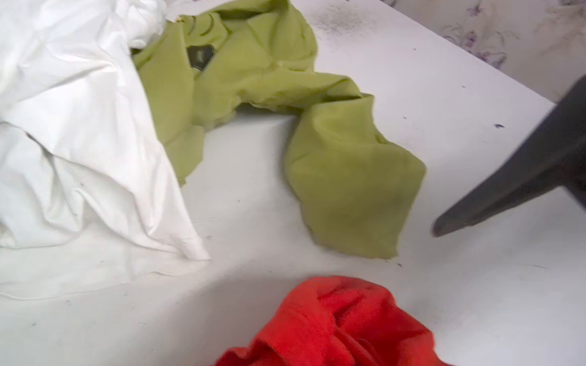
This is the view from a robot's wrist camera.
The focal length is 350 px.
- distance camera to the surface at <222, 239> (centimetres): 32.3
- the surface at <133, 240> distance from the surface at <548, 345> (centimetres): 36.3
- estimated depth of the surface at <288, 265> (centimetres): 32.5
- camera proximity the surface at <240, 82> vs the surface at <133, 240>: surface at <133, 240>
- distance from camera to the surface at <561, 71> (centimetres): 69.1
